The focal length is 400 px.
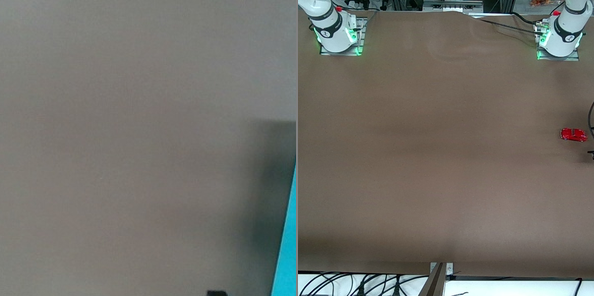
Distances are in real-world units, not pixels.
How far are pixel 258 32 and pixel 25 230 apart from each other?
0.430 metres

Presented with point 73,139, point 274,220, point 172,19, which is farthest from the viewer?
point 274,220

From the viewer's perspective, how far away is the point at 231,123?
21.67 inches

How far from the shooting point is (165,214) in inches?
22.89

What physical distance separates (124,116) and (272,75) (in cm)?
20.4

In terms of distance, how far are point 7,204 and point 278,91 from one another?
1.357 feet

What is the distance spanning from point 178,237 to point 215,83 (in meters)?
0.231

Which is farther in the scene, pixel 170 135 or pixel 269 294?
pixel 269 294

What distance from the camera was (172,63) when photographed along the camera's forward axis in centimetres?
52.6

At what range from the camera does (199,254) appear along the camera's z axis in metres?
0.601

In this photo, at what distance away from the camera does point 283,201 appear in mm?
583

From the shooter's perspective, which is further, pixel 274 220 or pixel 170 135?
pixel 274 220

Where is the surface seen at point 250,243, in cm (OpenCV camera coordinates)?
(15.3, 14.4, 59.9)

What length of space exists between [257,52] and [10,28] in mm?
325

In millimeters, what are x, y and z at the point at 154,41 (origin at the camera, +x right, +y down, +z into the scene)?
(9, -139, 518)

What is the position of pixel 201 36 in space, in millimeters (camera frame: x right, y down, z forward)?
(69, -145, 519)

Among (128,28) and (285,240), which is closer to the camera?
(128,28)

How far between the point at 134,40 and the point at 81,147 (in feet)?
0.533

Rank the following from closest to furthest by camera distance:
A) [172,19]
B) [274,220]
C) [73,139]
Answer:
[172,19], [73,139], [274,220]

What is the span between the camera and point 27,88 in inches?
20.72

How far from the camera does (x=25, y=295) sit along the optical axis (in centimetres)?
60.9

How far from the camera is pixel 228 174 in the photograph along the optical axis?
0.569 m

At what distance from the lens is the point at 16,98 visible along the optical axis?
528 millimetres
